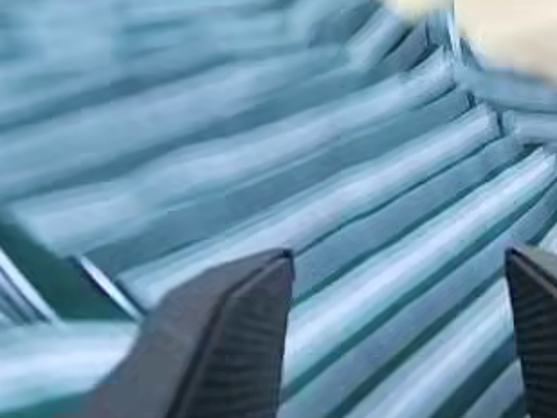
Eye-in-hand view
1. Depth to point x=228, y=110, please. No need to be exact.
0.23 m
2. Depth to point x=193, y=231, please. No need to be exact.
0.19 m
3. Depth to point x=172, y=330, please. No need to be exact.
0.07 m
